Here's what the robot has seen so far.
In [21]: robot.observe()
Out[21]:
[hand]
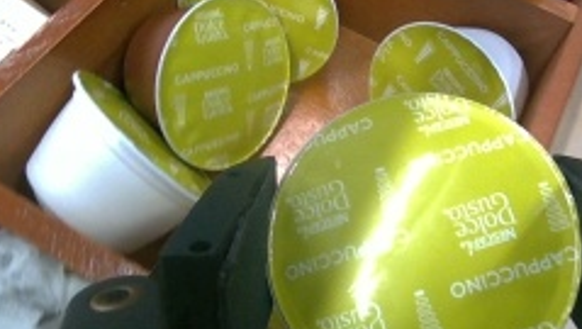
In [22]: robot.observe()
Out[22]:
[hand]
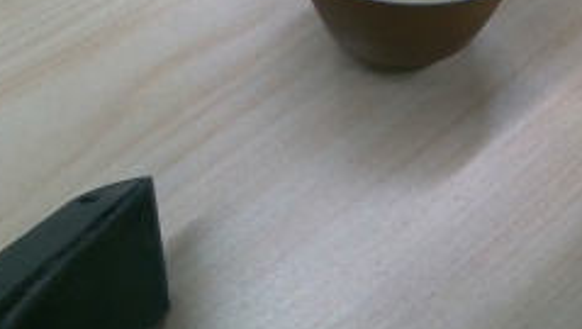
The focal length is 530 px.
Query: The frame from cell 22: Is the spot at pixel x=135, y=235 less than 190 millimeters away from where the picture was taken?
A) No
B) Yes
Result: B) Yes
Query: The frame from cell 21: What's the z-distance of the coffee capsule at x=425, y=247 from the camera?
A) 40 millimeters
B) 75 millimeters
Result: B) 75 millimeters
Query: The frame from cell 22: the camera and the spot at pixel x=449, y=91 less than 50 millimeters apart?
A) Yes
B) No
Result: B) No
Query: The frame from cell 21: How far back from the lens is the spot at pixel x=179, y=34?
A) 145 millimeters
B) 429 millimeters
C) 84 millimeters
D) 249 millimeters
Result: A) 145 millimeters
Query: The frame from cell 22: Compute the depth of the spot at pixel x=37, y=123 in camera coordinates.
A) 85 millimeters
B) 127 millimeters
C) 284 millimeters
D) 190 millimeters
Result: B) 127 millimeters
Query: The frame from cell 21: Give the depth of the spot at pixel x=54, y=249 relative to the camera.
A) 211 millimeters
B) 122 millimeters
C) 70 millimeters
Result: B) 122 millimeters
